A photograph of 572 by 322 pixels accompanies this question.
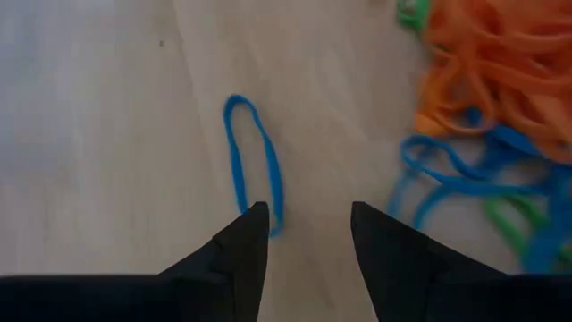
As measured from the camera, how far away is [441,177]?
0.128 meters

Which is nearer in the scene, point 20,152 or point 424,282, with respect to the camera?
point 424,282

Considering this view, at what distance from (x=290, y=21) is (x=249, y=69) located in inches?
1.48

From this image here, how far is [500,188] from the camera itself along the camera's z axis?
0.394ft

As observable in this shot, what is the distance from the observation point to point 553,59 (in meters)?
0.101

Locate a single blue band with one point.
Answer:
(253, 152)

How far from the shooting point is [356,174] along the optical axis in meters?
0.143

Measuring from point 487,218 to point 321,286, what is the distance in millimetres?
79

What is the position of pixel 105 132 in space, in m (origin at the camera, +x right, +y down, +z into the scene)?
(-0.126, -0.021, 0.198)

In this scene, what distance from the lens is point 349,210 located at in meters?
0.141

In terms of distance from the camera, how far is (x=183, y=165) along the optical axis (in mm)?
173

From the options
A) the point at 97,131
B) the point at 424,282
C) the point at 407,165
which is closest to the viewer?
the point at 424,282

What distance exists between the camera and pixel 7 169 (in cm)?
22.0

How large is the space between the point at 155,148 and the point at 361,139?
0.127m

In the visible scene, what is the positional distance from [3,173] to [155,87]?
0.146 meters

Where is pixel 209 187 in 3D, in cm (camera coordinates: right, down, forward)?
(-4.5, 1.3, 16.5)

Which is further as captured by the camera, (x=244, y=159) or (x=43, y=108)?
(x=43, y=108)

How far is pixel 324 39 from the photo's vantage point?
6.39 inches
